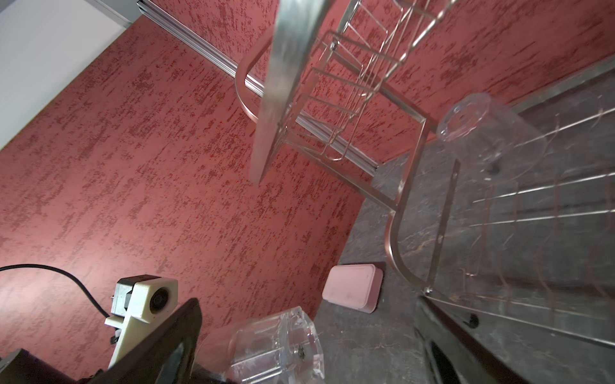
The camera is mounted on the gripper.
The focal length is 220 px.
Q1. Left or right of the claw is the pink box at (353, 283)?
A1. Right

Q2. How far does the hand need to go straight ahead to be even with the pink box? A rough figure will do.
A2. Approximately 0.29 metres

